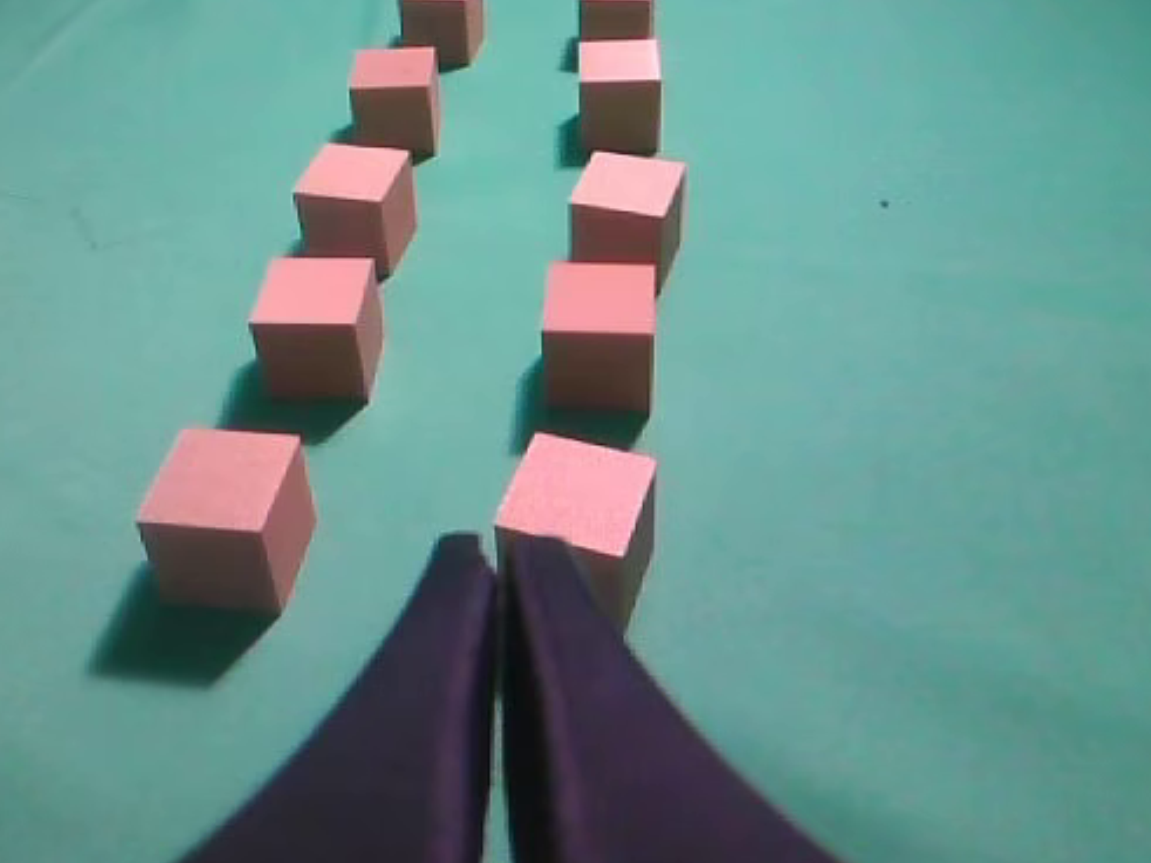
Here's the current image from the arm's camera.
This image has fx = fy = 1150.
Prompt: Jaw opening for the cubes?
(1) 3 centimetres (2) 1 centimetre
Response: 1

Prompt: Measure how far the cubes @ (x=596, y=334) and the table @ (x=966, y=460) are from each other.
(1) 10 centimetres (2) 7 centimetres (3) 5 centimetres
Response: 1

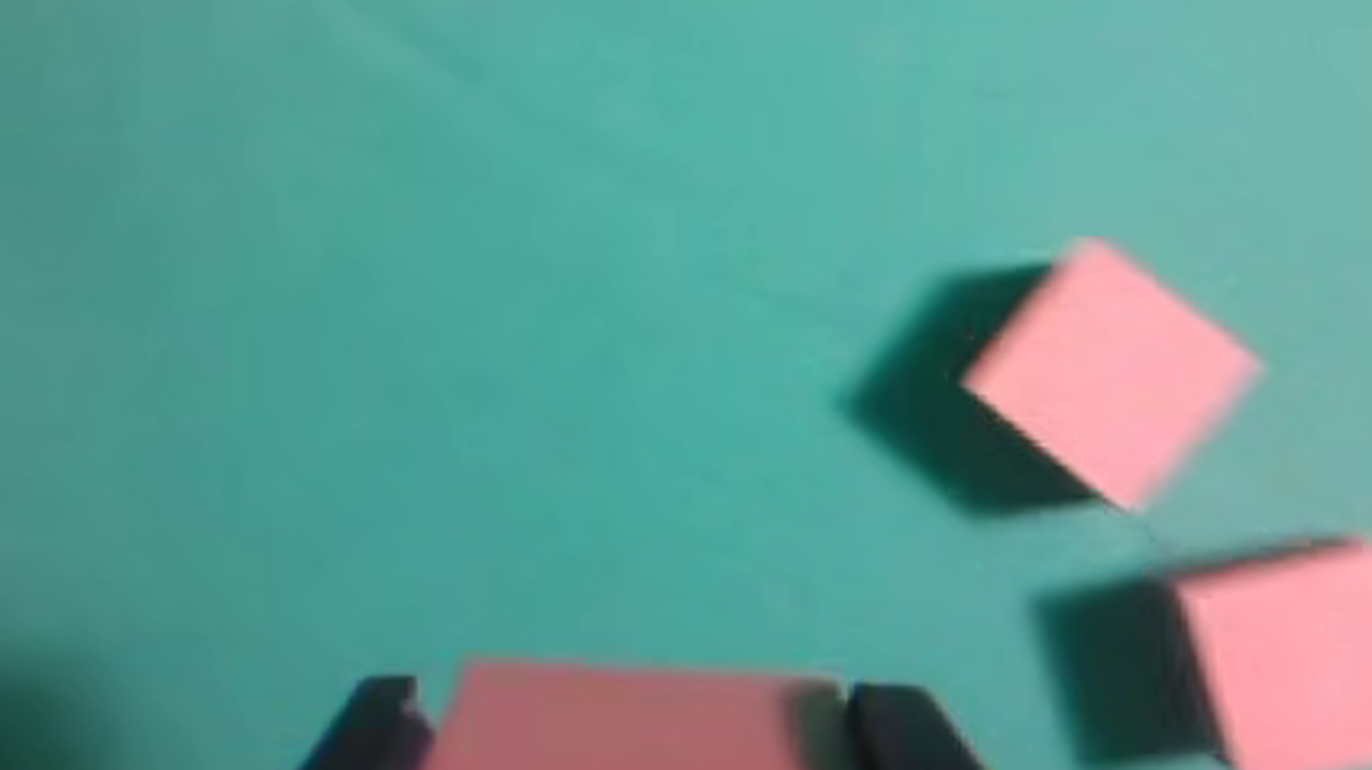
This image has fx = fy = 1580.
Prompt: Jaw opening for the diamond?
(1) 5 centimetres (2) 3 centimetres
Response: 2

